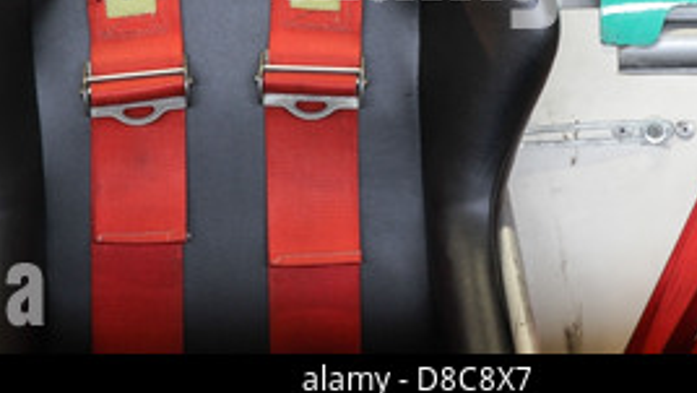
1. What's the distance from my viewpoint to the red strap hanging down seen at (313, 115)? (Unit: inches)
81.4 in
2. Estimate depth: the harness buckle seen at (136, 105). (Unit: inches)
80.8 in
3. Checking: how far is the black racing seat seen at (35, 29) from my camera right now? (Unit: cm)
204.4 cm
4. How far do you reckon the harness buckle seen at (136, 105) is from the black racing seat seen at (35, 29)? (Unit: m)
0.098 m
